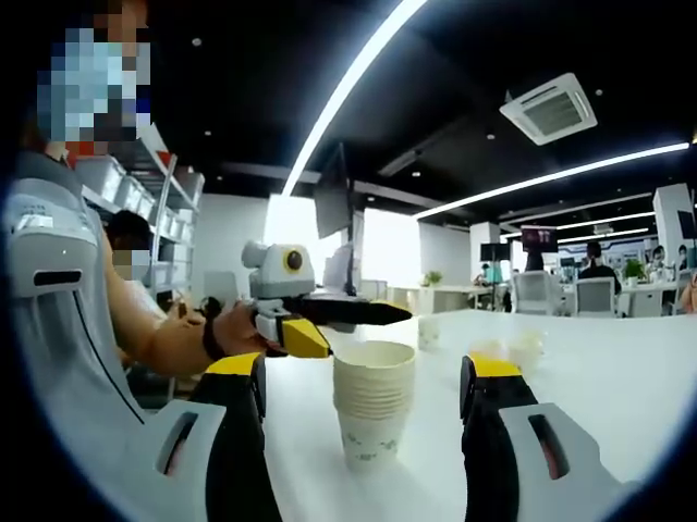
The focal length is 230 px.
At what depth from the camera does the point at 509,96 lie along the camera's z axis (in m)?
1.472

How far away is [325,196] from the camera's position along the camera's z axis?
1.251m

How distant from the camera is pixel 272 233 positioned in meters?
4.963

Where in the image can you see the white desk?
[610,382]

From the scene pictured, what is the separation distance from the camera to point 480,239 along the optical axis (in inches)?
237.07

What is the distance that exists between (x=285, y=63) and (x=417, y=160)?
257.3 centimetres

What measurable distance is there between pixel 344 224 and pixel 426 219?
5.839 m

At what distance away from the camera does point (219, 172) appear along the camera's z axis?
11.855 feet

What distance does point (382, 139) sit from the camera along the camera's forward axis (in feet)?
9.936

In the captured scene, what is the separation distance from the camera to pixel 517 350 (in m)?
0.277

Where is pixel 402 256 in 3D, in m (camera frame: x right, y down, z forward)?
(1.169, 0.057, 6.166)

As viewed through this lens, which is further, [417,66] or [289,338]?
[417,66]

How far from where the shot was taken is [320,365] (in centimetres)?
44.8

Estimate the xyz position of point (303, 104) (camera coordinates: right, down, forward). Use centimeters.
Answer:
(-66.3, -177.6, 227.6)

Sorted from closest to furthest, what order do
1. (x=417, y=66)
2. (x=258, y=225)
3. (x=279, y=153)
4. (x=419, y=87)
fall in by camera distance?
(x=417, y=66) → (x=419, y=87) → (x=279, y=153) → (x=258, y=225)

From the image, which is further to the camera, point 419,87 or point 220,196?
point 220,196

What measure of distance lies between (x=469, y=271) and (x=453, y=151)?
15.688 ft

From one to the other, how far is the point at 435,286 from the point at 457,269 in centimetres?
254.9
